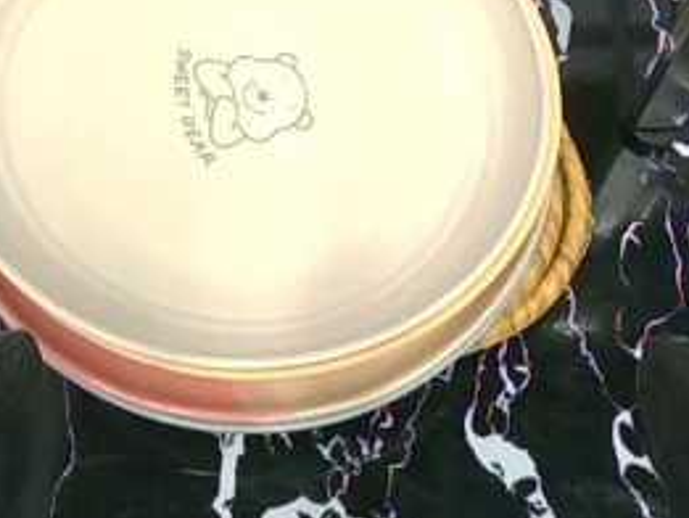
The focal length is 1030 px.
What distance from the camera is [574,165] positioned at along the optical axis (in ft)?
1.276

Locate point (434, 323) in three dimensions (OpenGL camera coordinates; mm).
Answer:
(26, -19, -303)

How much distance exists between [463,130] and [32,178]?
137 mm

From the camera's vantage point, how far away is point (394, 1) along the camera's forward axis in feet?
1.164

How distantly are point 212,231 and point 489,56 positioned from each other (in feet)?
0.364

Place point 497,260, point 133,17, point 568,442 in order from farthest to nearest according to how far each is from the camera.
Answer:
point 568,442
point 133,17
point 497,260

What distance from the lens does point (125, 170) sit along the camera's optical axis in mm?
325

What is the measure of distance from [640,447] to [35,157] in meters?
0.236

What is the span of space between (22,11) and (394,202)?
0.135 metres

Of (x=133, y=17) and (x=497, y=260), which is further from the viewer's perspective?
(x=133, y=17)

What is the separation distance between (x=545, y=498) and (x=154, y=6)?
0.221m

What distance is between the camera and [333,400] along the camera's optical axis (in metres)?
0.312

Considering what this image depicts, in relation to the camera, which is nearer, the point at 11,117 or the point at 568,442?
the point at 11,117

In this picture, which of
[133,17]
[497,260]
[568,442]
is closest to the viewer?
[497,260]

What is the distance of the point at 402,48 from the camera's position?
1.148 feet

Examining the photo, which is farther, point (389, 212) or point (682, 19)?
point (682, 19)

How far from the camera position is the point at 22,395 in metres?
0.141

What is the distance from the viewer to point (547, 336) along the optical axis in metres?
0.394

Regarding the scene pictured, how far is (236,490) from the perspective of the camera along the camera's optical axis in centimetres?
37.7

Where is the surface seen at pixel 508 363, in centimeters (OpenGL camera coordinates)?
(6.2, -3.9, -39.1)

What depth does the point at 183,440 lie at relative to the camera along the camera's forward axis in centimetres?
38.4

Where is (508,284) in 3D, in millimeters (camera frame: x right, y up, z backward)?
(53, -8, -331)

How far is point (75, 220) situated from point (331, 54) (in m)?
0.103
